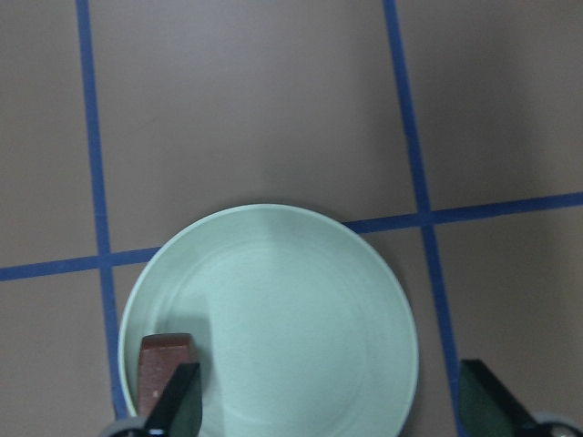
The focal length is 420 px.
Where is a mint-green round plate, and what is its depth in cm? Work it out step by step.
Position in the image: (294, 311)
Opposite edges: (122, 320), (413, 320)
Size in pixels = 413 - 122 = 291 px
Physical size ≈ 19.6 cm
Distance = focal length * physical size / size in pixels = 420 * 19.6 / 291 = 28.3 cm
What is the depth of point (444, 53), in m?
0.320
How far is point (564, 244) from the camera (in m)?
0.306
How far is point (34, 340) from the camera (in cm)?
31.1
